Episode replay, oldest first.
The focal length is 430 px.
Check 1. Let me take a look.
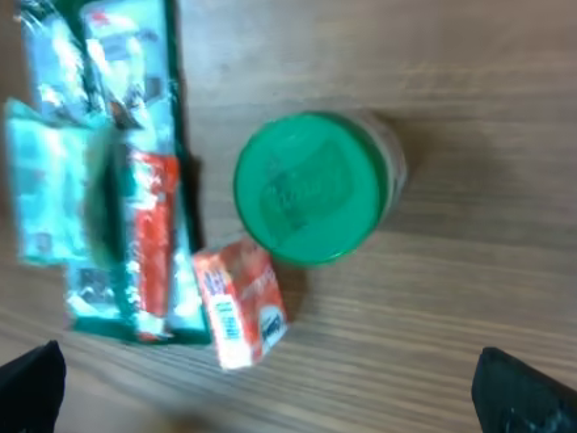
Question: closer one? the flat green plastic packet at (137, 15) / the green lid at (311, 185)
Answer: The green lid

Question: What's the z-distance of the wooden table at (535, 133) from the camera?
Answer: 21.7 cm

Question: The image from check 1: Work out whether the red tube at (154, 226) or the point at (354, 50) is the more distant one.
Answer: The red tube at (154, 226)

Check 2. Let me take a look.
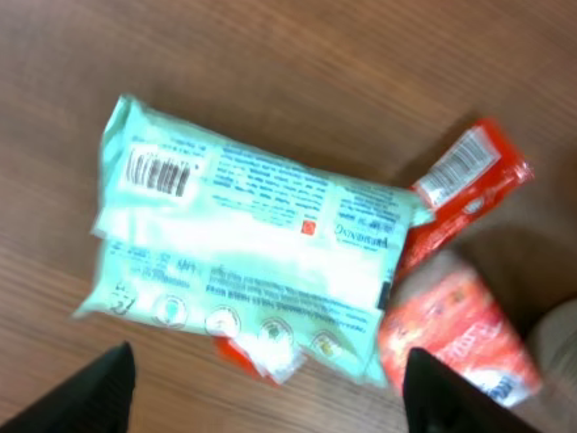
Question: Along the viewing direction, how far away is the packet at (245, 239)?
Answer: 15.1 cm

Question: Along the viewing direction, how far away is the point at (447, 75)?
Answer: 17.4 cm

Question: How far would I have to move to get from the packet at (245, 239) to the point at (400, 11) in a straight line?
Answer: 10.6 cm

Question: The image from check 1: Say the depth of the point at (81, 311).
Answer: 36.0 cm

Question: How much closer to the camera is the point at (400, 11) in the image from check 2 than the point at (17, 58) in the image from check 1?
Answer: 16.7 cm

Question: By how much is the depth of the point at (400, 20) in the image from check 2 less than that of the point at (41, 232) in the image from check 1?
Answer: 14.1 cm

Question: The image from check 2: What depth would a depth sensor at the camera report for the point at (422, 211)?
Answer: 17.6 cm

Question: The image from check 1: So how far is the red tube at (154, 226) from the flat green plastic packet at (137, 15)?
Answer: 14.0 cm

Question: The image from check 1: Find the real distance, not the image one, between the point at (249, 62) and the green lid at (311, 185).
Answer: 12.3 cm

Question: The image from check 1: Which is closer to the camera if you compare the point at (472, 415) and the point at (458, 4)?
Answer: The point at (458, 4)

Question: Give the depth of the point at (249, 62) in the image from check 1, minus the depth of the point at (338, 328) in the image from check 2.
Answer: 10.1 cm

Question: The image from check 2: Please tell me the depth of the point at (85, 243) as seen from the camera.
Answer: 18.3 cm

